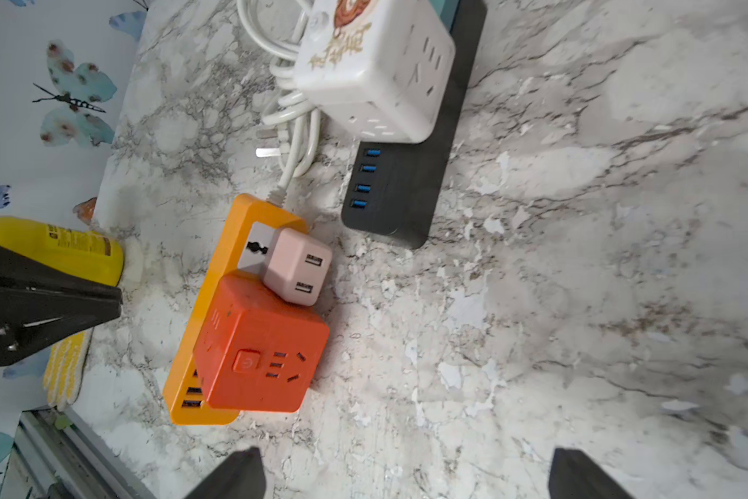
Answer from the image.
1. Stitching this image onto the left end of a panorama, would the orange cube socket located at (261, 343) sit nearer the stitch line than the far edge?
no
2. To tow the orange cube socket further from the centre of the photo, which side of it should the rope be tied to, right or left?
left
